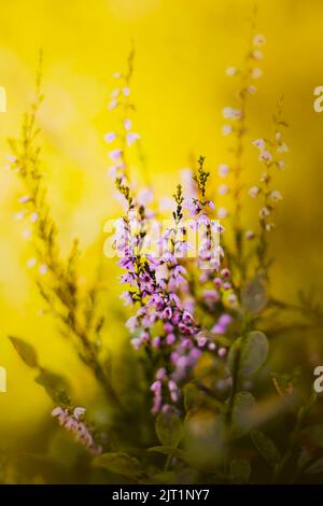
To grasp the pink blossom cluster at (76, 426), the gripper must open about 1.0 cm.
The physical length of the wild plant sprig at (48, 249) comes to roughly 15.6 cm.
From the lens, the wild plant sprig at (48, 249) is about 39.9 cm away.
Judging from the image, the green leaf at (118, 464) is about 2.0 cm long.
